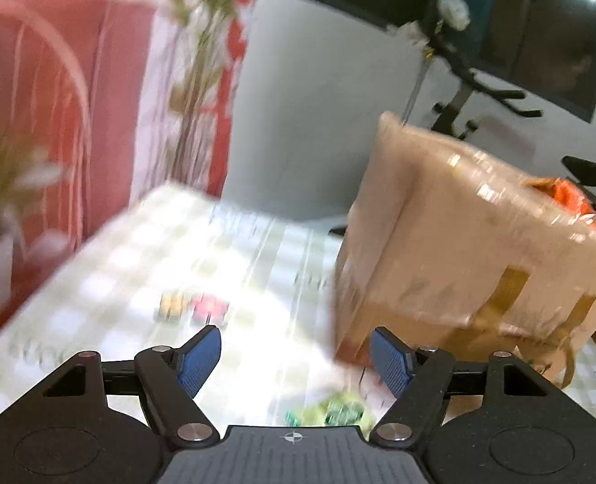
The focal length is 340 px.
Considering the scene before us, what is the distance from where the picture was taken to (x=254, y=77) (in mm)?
1039

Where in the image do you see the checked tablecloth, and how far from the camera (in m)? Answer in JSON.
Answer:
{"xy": [128, 272], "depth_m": 0.352}

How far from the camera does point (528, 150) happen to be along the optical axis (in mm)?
1175

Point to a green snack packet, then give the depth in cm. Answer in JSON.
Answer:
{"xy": [337, 413], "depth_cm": 24.8}

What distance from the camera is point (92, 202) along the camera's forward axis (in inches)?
16.09

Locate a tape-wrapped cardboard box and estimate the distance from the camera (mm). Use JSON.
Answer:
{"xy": [473, 245], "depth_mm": 233}

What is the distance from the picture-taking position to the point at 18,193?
0.265 metres

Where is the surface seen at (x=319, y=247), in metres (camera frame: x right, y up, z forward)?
(0.033, -0.008, 0.506)

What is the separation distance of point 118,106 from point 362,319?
1.333ft

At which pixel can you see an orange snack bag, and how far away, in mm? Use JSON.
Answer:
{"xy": [565, 198], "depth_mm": 279}

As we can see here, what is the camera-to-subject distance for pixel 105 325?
28.1cm

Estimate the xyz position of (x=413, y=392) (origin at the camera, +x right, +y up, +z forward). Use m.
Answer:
(0.027, -0.035, 0.070)

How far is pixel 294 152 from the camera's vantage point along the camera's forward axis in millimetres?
1335

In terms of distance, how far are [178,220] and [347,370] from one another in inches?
12.33

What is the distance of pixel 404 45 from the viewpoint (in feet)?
4.448

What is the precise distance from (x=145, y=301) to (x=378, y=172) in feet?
0.871

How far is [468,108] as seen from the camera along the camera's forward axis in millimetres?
1364

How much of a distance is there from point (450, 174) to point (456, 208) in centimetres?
2.6

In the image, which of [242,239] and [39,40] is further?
[242,239]

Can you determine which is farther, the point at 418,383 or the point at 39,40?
the point at 39,40

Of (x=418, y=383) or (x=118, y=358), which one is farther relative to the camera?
(x=118, y=358)
